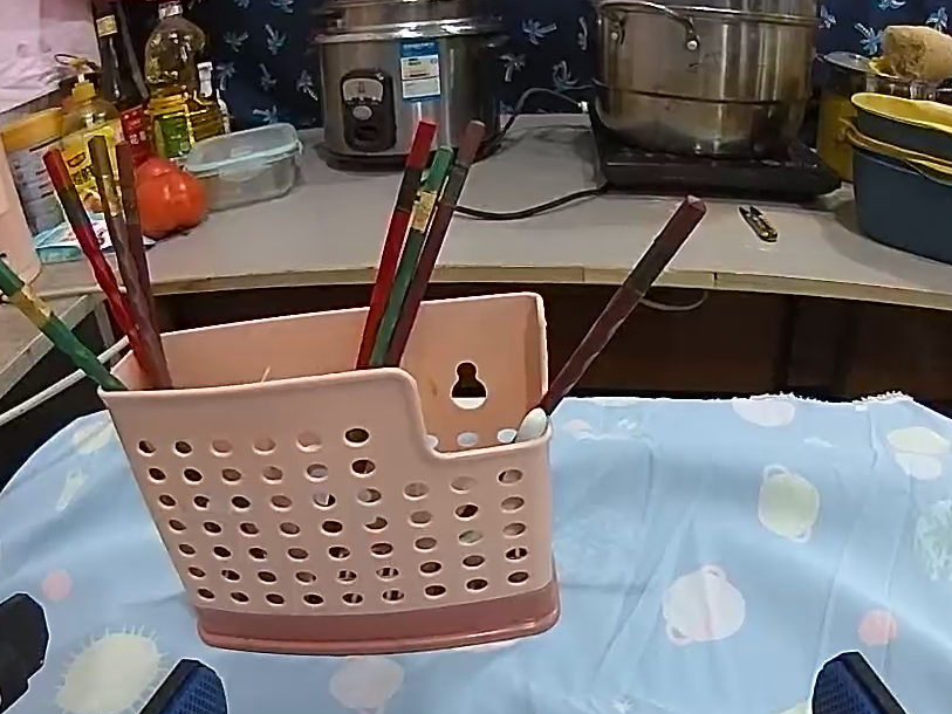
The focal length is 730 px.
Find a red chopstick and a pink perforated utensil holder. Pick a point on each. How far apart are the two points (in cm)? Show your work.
Red chopstick: pixel (687, 215), depth ≈ 21.9 cm
Pink perforated utensil holder: pixel (336, 510), depth ≈ 29.0 cm
Difference in the image plane ≈ 16.2 cm
Depth difference = 29.0 - 21.9 = 7.1 cm
Total distance = √(difference in the image plane² + depth difference²) = √(16.2² + 7.1²) = 17.7 cm
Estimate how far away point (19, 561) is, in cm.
37.4
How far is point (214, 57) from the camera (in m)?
1.055
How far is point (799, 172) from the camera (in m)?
0.736
